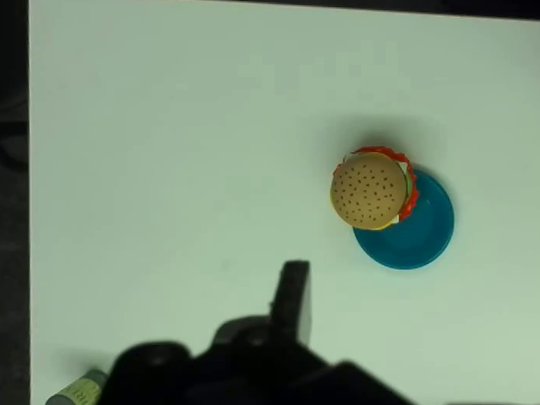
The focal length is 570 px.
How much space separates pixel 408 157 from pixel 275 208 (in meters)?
0.146

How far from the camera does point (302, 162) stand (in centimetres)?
56.8

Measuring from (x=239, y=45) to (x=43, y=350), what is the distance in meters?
0.440

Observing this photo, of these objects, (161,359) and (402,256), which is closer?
(161,359)

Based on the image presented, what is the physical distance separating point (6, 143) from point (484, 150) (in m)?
1.484

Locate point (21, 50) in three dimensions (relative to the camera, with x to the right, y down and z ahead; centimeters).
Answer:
(-42.6, -26.4, 106.1)

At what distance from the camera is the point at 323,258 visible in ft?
1.888

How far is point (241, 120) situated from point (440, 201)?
0.710 feet

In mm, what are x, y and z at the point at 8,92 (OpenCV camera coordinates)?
(-447, -192, 1063)

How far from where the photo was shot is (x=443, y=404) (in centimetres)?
55.4

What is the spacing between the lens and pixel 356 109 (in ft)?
1.772

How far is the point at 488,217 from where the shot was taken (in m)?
0.509

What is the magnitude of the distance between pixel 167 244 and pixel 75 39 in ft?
0.784

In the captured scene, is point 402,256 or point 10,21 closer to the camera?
point 402,256

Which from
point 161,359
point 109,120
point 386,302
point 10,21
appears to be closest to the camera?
point 161,359

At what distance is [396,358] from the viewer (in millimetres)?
564

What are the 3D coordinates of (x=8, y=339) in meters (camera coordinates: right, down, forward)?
(-0.769, 0.408, 1.814)

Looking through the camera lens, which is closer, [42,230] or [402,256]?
[402,256]

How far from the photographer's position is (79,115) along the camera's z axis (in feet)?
2.147

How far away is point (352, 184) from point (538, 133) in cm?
17.7

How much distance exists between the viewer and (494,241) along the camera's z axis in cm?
51.1

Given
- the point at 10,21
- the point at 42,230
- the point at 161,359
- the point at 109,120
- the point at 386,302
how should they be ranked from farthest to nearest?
the point at 10,21
the point at 42,230
the point at 109,120
the point at 386,302
the point at 161,359

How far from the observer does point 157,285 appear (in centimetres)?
65.3
